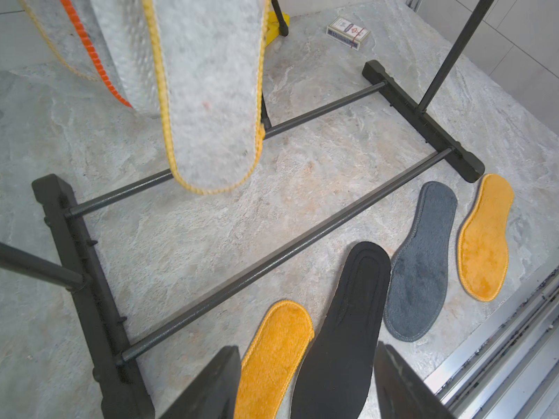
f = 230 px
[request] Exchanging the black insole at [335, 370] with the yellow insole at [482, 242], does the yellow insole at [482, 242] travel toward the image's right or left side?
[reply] Left
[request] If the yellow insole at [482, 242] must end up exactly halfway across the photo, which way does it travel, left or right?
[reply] Left
